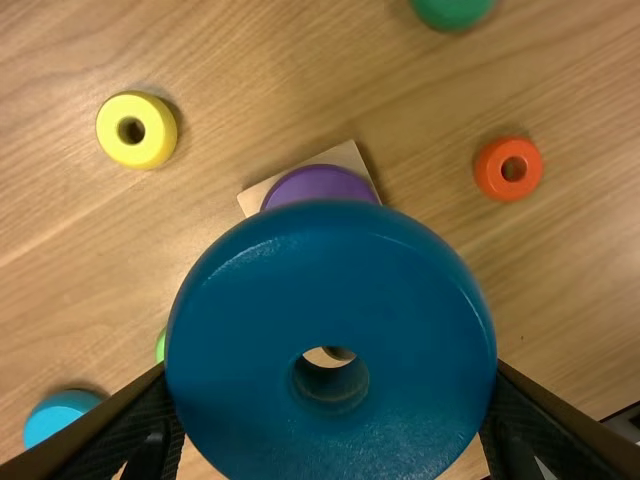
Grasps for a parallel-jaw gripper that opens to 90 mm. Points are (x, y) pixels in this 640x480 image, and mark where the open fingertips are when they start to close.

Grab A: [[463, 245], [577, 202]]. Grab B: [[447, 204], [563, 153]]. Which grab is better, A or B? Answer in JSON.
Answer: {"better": "B", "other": "misses"}

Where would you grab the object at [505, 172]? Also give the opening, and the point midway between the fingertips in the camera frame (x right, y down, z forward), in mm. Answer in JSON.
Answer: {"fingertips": [[495, 214], [508, 120]], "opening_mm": 64, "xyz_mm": [123, -48, 269]}

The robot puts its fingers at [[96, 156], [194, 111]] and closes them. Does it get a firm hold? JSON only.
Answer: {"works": true}

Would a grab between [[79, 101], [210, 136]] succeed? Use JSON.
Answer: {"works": true}

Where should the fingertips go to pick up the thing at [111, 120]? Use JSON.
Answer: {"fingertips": [[141, 185], [148, 75]]}

